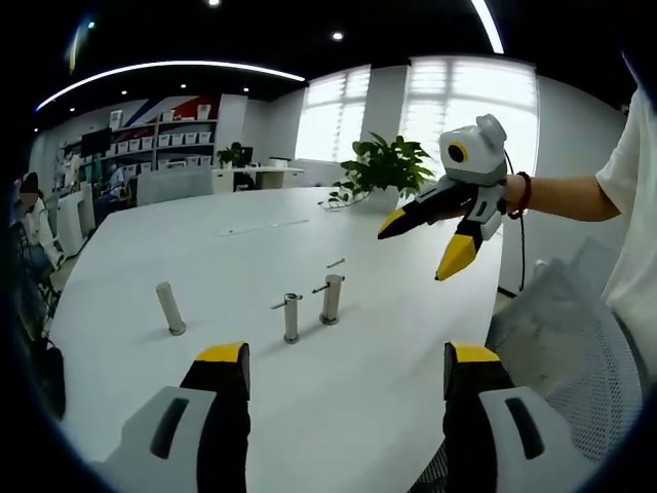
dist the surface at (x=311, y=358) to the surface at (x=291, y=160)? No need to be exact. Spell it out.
four hundred twenty-four centimetres
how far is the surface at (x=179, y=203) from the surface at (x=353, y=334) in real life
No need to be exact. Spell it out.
ninety-one centimetres
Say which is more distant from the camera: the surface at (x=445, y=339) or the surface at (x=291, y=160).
the surface at (x=291, y=160)
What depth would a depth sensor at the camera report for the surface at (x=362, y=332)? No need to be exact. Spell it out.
twenty-seven centimetres
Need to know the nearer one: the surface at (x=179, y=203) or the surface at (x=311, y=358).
the surface at (x=311, y=358)
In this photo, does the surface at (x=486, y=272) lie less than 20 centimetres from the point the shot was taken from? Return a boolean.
false
